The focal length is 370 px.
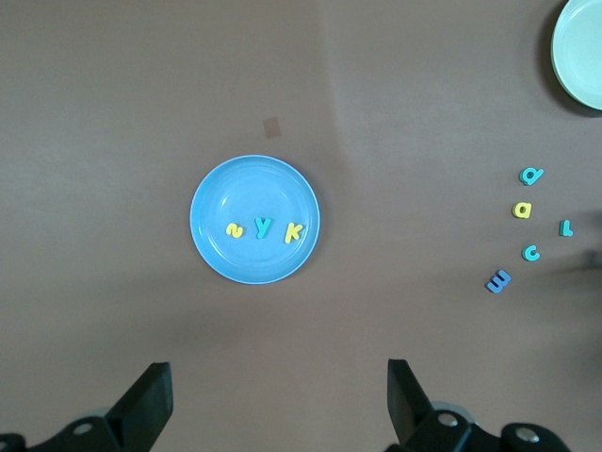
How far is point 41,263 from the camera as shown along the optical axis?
0.591 meters

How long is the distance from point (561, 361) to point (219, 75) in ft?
2.394

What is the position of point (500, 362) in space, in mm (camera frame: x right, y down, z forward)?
(336, 230, 604)

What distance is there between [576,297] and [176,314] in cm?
66.0

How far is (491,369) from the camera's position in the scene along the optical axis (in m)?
0.605

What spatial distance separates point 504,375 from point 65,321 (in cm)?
73.9

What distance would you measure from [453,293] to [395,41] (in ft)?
1.341

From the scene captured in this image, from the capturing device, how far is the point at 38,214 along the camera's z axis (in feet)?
1.917

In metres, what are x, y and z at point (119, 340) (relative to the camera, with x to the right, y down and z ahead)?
(-0.302, 0.189, 0.603)

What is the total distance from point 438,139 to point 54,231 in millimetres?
631

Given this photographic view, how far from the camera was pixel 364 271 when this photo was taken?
23.25 inches

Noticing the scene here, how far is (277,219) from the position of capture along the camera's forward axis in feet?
1.900

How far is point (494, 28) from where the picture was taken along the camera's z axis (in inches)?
21.88

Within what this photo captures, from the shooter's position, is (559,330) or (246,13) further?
(559,330)

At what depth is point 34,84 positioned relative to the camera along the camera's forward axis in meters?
0.566

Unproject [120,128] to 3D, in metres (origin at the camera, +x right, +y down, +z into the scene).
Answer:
(-0.283, -0.152, 0.571)

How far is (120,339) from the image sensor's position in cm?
60.3

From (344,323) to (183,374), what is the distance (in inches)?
11.13

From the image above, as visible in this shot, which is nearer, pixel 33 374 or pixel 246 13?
pixel 246 13

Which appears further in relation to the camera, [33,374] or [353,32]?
[33,374]

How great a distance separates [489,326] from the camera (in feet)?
1.963
